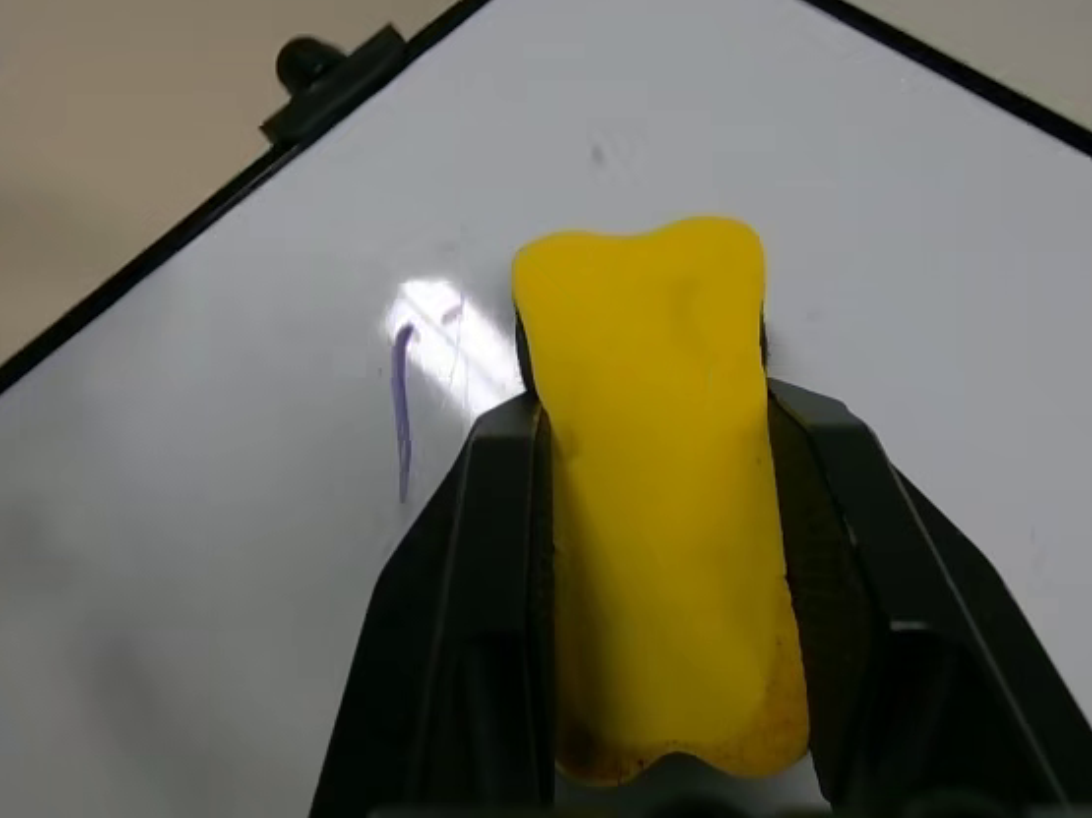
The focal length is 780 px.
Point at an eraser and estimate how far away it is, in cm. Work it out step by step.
Location: (650, 463)
Endpoints: (634, 234), (686, 754)
Size in the image = √((686 - 634)² + (754 - 234)²) = 523 px
Actual size ≈ 6.4 cm
Depth = focal length × actual size / size in the image = 780 × 6.4 / 523 = 9.5 cm
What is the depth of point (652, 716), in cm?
8.4
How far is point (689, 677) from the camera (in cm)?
8.5
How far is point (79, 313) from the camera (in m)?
0.133
